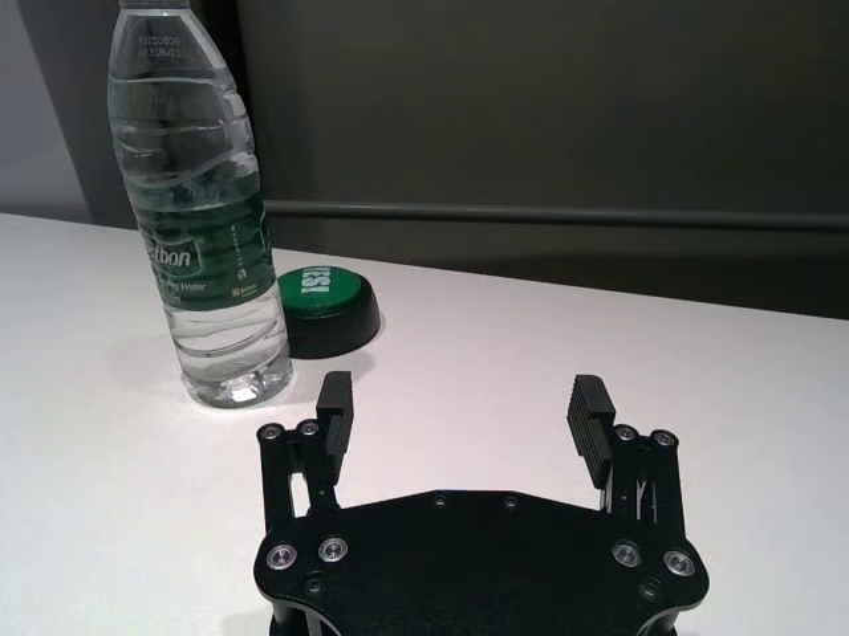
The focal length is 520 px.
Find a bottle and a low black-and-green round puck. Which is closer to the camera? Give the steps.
Bottle: pixel (178, 118), depth ≈ 22.8 cm
Low black-and-green round puck: pixel (332, 310), depth ≈ 34.3 cm
Comparison: 22.8 < 34.3
Closer to the camera: bottle
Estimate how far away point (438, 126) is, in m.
0.838
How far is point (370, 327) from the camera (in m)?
0.367
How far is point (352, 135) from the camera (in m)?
0.866
